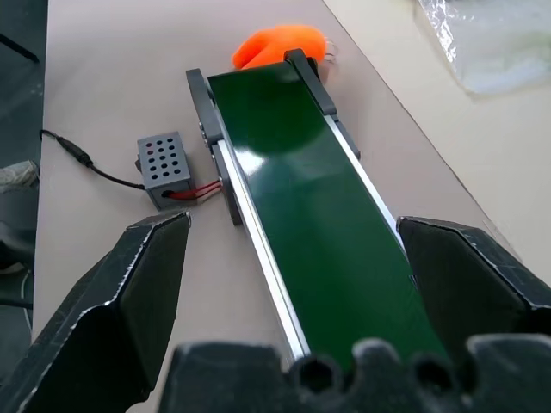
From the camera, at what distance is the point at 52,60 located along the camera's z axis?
419 millimetres

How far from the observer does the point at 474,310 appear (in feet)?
0.23

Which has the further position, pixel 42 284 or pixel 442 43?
pixel 442 43

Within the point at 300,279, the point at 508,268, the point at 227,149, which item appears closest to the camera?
the point at 508,268

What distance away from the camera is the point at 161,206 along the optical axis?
1.001 feet

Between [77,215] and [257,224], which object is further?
[77,215]

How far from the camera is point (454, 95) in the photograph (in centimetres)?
39.0

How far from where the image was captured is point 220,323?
0.25 metres

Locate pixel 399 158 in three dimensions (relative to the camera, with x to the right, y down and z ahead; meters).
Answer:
(0.127, -0.046, 0.338)

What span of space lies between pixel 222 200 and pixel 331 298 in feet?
0.50

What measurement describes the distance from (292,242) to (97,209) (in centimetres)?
18.9

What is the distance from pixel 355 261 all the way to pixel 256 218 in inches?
2.75

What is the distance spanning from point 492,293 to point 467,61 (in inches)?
17.75

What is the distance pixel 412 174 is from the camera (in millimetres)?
327

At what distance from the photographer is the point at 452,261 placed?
0.08 meters

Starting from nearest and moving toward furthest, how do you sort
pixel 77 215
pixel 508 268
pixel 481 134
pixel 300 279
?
pixel 508 268 → pixel 300 279 → pixel 77 215 → pixel 481 134

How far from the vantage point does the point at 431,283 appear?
8.6 centimetres

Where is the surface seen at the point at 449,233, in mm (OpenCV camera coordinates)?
(40, 6, 76)

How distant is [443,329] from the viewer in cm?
8.1

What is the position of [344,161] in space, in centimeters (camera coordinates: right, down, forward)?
(5.6, -3.3, 26.1)

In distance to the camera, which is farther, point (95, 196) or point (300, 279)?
point (95, 196)

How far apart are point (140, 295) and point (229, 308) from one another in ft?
0.68

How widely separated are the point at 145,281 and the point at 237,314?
20.3cm
